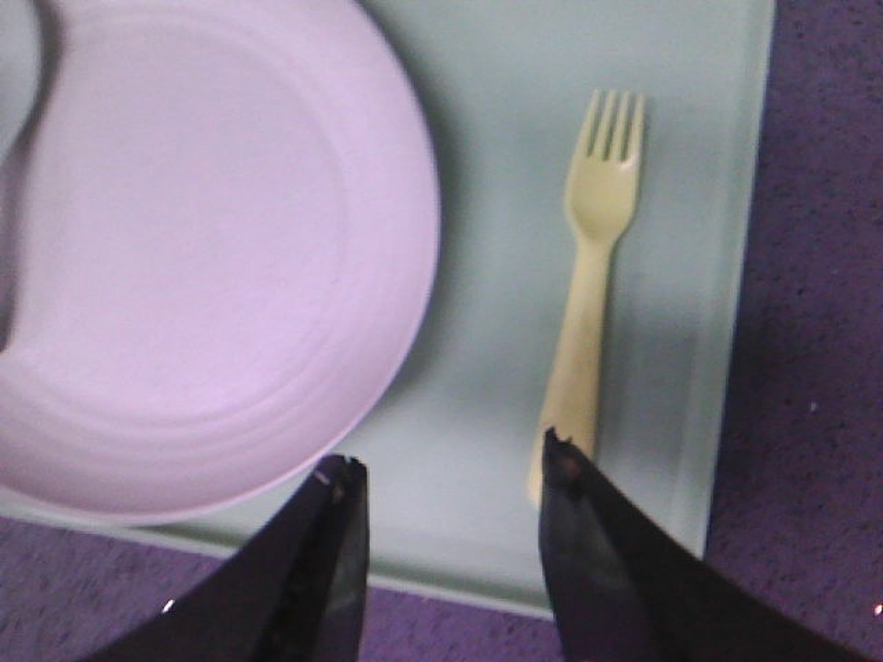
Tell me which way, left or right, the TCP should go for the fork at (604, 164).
right

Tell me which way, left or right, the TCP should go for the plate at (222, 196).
left

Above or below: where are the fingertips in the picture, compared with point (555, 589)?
above

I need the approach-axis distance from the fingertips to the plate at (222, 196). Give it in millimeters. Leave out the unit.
164

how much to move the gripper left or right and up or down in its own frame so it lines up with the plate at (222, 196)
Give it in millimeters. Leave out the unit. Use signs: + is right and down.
[-87, -21]

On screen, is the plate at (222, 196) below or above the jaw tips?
above

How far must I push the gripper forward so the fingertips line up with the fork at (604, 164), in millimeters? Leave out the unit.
162

